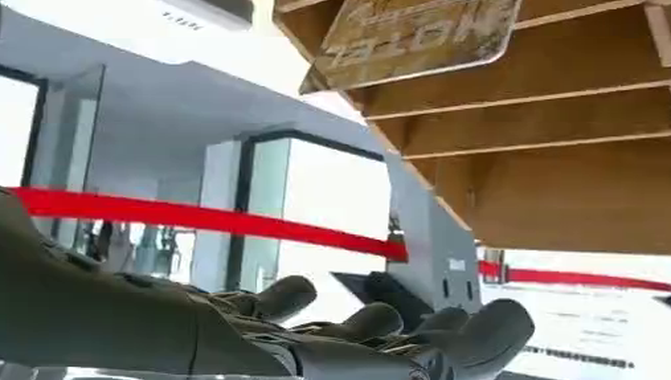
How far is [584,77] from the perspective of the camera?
0.501ft

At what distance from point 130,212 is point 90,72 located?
2.088 m

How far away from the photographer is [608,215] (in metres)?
0.214

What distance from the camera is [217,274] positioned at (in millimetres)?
4048

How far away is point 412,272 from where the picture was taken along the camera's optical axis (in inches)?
59.24

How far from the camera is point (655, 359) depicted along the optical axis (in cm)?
678.6

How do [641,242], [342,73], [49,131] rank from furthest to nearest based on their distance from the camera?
[49,131], [641,242], [342,73]

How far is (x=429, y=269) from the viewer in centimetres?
145.3

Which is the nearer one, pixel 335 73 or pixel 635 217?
pixel 335 73

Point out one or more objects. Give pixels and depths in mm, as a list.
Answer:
- card [426,17]: 126 mm

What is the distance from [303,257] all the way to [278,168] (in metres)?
0.595

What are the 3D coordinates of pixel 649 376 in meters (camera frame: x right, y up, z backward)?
(3.857, -2.300, -6.813)

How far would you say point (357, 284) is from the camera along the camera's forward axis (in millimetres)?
1516

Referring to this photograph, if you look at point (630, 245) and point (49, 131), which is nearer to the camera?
point (630, 245)

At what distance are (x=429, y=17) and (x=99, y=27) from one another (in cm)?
25.6

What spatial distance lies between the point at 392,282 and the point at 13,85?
99.24 inches

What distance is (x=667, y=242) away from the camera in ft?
0.652

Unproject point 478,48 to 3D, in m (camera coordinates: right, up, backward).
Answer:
(0.028, 0.028, -0.109)
